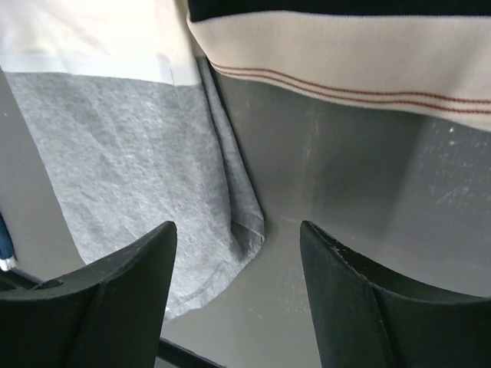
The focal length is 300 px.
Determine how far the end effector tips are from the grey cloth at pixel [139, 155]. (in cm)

8.4 cm

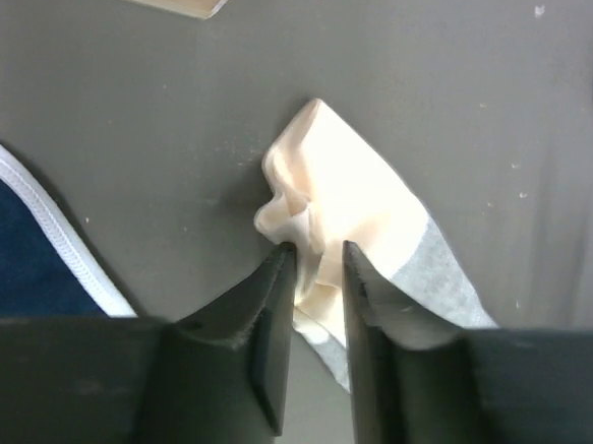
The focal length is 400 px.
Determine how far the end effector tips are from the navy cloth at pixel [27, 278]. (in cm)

9.3 cm

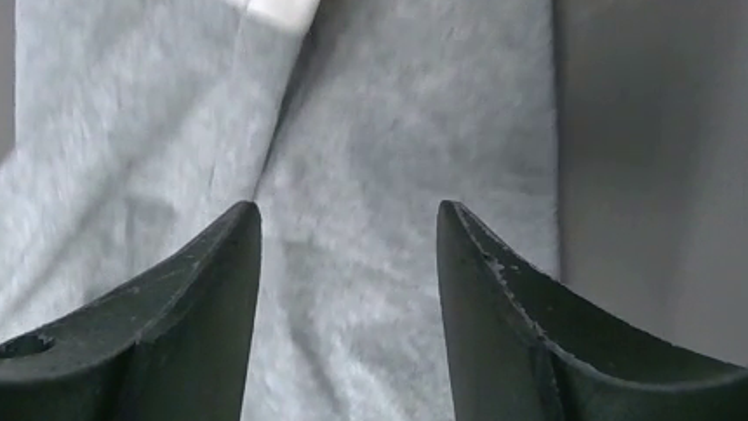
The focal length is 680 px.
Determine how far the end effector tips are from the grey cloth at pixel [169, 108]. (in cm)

8.3 cm

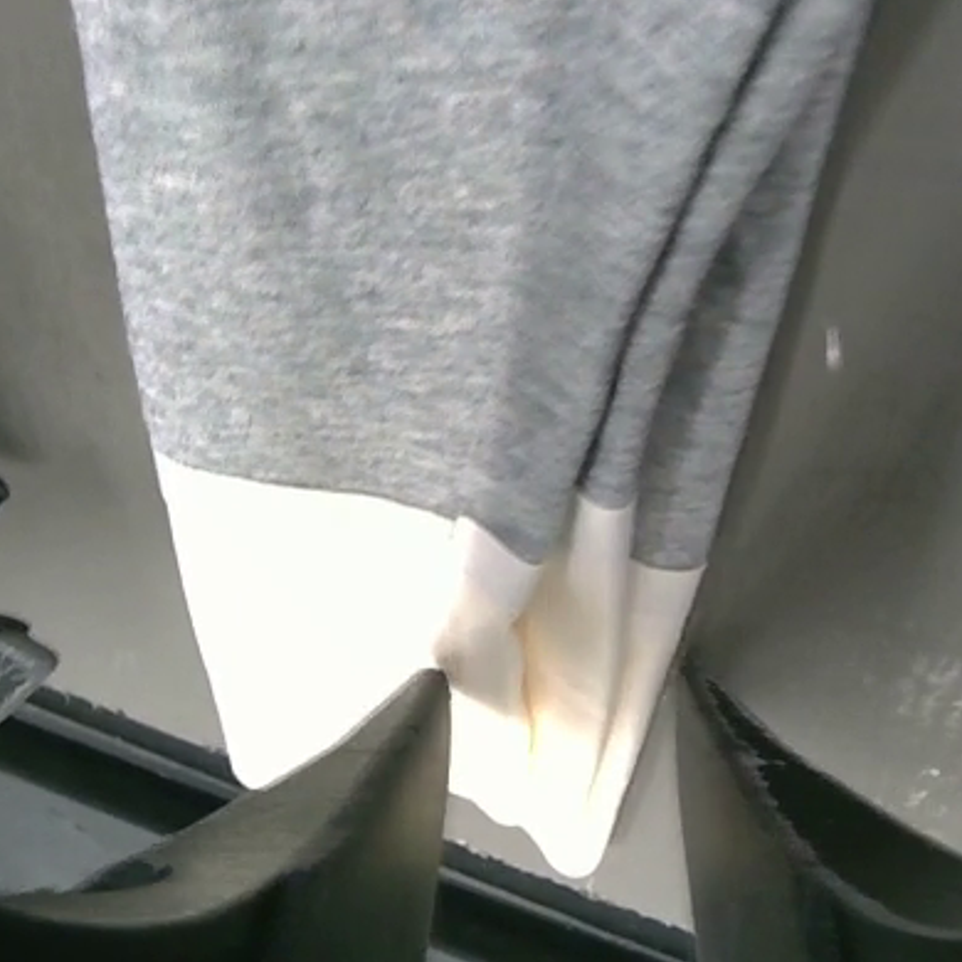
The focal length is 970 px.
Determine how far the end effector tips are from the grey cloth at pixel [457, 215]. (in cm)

7.5 cm

